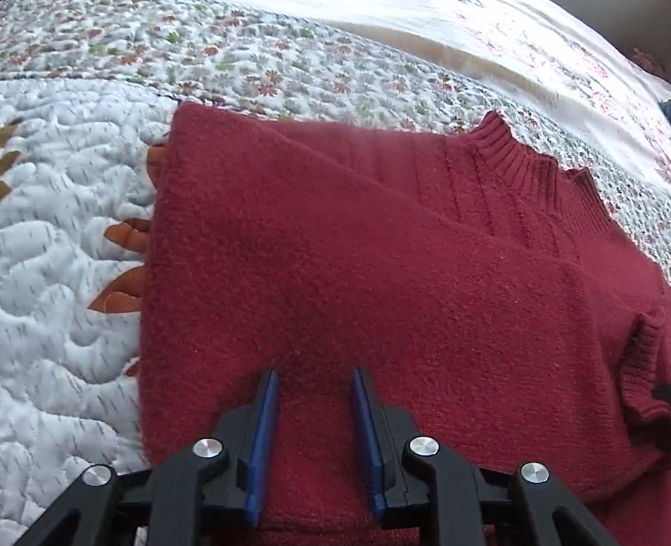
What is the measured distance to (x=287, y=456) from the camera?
102 millimetres

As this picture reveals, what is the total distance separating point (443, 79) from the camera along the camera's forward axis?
0.300 m

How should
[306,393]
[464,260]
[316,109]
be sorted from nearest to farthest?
1. [306,393]
2. [464,260]
3. [316,109]

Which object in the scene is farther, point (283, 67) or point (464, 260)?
point (283, 67)

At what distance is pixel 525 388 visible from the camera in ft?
0.461

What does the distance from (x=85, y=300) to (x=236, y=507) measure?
97 millimetres

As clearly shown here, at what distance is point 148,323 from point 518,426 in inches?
5.75

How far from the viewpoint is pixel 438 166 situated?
21.3 centimetres

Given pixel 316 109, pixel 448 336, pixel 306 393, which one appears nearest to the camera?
pixel 306 393

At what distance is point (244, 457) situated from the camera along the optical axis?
0.244ft

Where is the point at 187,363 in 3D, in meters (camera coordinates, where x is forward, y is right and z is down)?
(0.105, -0.045, 0.028)

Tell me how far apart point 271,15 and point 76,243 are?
10.46 inches

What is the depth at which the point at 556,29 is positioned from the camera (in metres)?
0.593

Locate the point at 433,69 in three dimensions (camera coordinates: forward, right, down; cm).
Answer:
(30.3, 9.5, -19.2)

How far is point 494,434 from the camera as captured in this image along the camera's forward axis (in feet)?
0.415

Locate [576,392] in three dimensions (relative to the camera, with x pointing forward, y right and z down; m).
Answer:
(0.146, 0.119, 0.057)

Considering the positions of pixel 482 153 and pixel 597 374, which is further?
pixel 482 153

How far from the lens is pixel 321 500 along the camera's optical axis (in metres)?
0.096

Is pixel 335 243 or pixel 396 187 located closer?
pixel 335 243

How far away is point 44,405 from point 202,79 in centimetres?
19.5

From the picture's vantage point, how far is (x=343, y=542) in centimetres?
9.3

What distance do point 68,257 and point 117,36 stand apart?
0.190m

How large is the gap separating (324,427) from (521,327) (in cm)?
10.3
